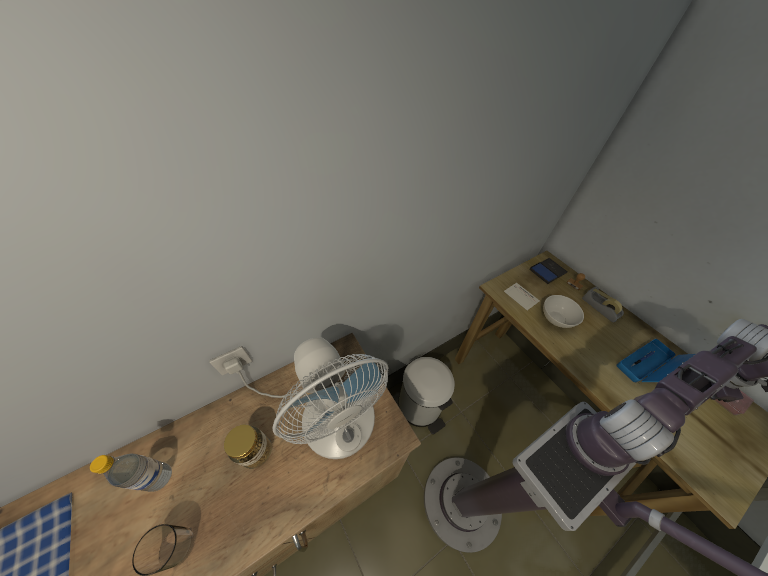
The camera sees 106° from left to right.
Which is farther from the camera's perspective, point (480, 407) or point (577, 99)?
point (480, 407)

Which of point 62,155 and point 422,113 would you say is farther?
point 422,113

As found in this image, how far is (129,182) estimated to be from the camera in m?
0.412

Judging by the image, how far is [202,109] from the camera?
400 mm

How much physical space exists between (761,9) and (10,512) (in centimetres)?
220.0

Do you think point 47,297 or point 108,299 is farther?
point 108,299

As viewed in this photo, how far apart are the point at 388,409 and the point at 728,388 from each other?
960mm

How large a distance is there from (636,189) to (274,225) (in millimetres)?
1271

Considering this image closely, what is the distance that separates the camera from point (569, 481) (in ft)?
2.085

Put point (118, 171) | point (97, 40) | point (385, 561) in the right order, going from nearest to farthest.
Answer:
point (97, 40), point (118, 171), point (385, 561)

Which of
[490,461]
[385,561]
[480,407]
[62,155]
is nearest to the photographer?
[62,155]

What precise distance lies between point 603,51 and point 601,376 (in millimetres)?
1009

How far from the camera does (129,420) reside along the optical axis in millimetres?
743

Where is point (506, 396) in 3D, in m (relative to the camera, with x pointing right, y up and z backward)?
(0.732, -0.648, -1.737)

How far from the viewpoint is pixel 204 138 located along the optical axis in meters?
0.424

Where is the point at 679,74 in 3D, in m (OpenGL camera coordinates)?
(0.886, 0.640, -0.871)

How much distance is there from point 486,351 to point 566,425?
123.8 centimetres

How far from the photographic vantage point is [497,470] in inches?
58.79

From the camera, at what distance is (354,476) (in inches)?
30.19

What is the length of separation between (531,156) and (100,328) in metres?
1.147

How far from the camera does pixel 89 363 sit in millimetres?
572

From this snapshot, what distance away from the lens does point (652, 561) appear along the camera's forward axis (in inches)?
50.82

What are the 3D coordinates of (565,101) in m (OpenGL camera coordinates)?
(0.502, 0.516, -0.804)
